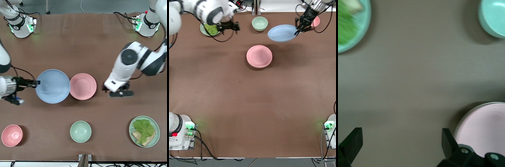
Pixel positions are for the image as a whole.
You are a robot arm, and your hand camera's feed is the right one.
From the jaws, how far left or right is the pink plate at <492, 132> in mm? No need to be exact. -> right by 219
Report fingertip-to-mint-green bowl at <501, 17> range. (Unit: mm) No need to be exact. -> 366
